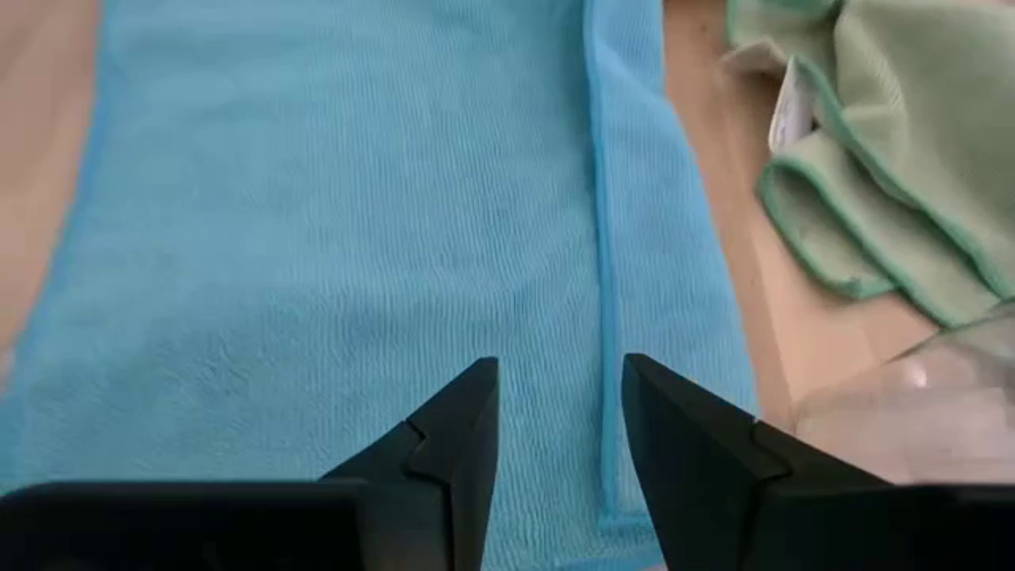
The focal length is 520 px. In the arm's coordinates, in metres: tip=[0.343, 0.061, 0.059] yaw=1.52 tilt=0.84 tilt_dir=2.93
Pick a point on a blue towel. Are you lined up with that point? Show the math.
Blue towel: at (392, 197)
Going straight down, the gripper lands at: (502, 438)
Error right in the picture ~ -0.046 m
Error up in the picture ~ 0.091 m
Picture right, in the arm's axes = (cos(yaw), sin(yaw)) = (cos(1.52), sin(1.52)) = (0.051, 0.999)
Picture up, in the arm's axes = (-sin(yaw), cos(yaw)) = (-0.999, 0.051)
Move = error right * picture right + error up * picture up = -0.046 * (0.051, 0.999) + 0.091 * (-0.999, 0.051) = (-0.093, -0.041) m
Goal = tip + move = (0.343, 0.061) + (-0.093, -0.041) = (0.250, 0.020) m
Distance to move = sqrt((-0.093)**2 + (-0.041)**2) = 0.102 m
Lined up (within 0.02 m)? 0.102 >= 0.02, so no
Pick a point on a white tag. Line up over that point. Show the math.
White tag: at (790, 127)
Going straight down, the gripper lands at: (502, 438)
Error right in the picture ~ 0.140 m
Error up in the picture ~ 0.153 m
Picture right, in the arm's axes = (cos(yaw), sin(yaw)) = (cos(1.52), sin(1.52)) = (0.051, 0.999)
Picture up, in the arm's axes = (-sin(yaw), cos(yaw)) = (-0.999, 0.051)
Move = error right * picture right + error up * picture up = 0.140 * (0.051, 0.999) + 0.153 * (-0.999, 0.051) = (-0.146, 0.148) m
Goal = tip + move = (0.343, 0.061) + (-0.146, 0.148) = (0.197, 0.209) m
Distance to move = sqrt((-0.146)**2 + 0.148**2) = 0.208 m
Lined up before the move (within 0.02 m)? 0.208 >= 0.02, so no
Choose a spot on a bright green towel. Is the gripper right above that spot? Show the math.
Bright green towel: at (885, 191)
Going straight down, the gripper lands at: (502, 438)
Error right in the picture ~ 0.183 m
Error up in the picture ~ 0.121 m
Picture right, in the arm's axes = (cos(yaw), sin(yaw)) = (cos(1.52), sin(1.52)) = (0.051, 0.999)
Picture up, in the arm's axes = (-sin(yaw), cos(yaw)) = (-0.999, 0.051)
Move = error right * picture right + error up * picture up = 0.183 * (0.051, 0.999) + 0.121 * (-0.999, 0.051) = (-0.112, 0.189) m
Goal = tip + move = (0.343, 0.061) + (-0.112, 0.189) = (0.231, 0.250) m
Distance to move = sqrt((-0.112)**2 + 0.189**2) = 0.220 m
Lined up (within 0.02 m)? 0.220 >= 0.02, so no
